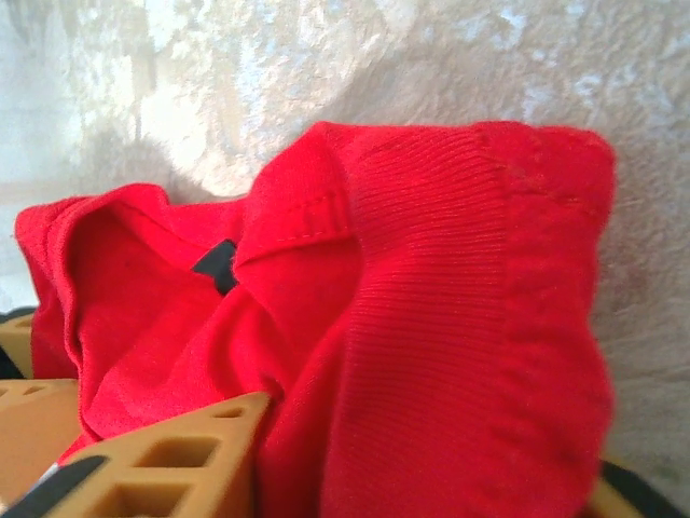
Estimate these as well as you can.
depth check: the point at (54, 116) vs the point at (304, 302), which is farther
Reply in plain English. Measured from the camera, the farther of the point at (54, 116) and the point at (304, 302) is the point at (54, 116).
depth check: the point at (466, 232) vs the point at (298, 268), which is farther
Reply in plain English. Measured from the camera, the farther of the point at (466, 232) and the point at (298, 268) is the point at (298, 268).
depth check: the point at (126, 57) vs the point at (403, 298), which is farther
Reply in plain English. Measured from the camera, the farther of the point at (126, 57) and the point at (403, 298) is the point at (126, 57).
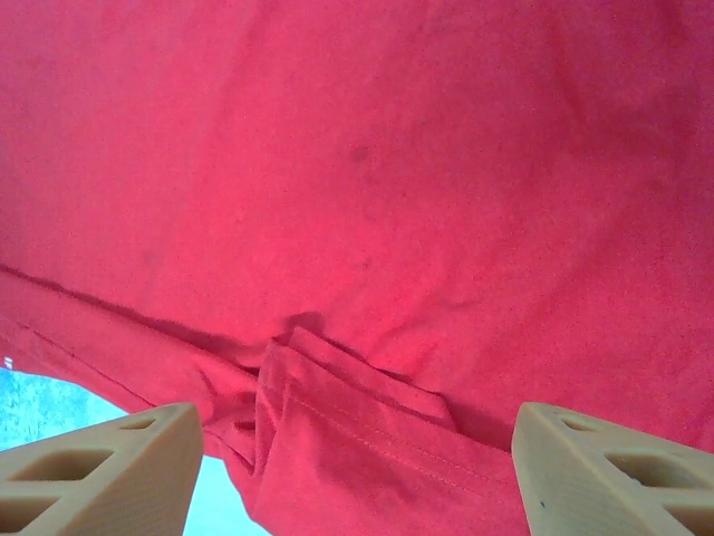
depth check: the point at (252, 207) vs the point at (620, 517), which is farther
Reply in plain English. Measured from the camera, the farther of the point at (252, 207) and the point at (620, 517) is the point at (252, 207).
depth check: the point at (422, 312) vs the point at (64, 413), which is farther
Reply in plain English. Measured from the camera, the farther of the point at (422, 312) and the point at (64, 413) is the point at (64, 413).
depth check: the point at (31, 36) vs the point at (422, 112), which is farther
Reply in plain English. Measured from the camera, the farther of the point at (31, 36) and the point at (422, 112) is the point at (31, 36).
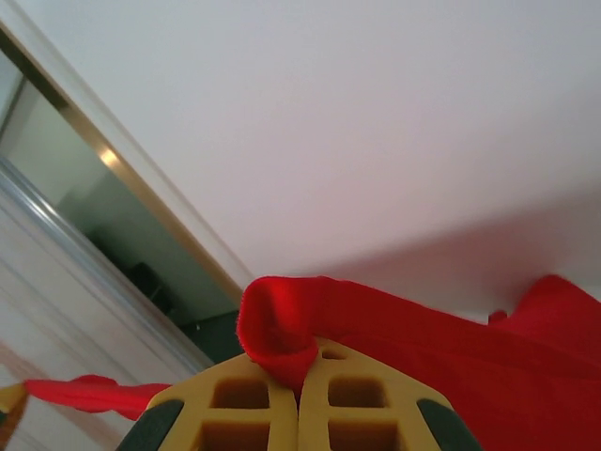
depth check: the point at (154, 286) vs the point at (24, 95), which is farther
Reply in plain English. Measured from the camera, the farther of the point at (154, 286) and the point at (24, 95) is the point at (154, 286).
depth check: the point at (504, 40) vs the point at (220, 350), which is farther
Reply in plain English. Measured from the camera, the farther of the point at (504, 40) and the point at (220, 350) is the point at (220, 350).
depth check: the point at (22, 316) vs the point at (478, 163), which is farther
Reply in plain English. Measured from the camera, the farther of the point at (22, 316) and the point at (478, 163) is the point at (22, 316).
